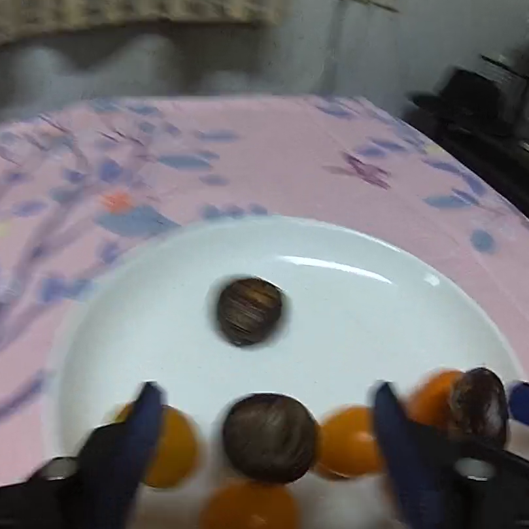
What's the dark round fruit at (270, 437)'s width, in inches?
1.4 in.

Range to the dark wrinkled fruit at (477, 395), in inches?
5.2 in.

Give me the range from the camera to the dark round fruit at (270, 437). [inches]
5.4 in.

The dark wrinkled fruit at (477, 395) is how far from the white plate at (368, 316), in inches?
5.1 in.

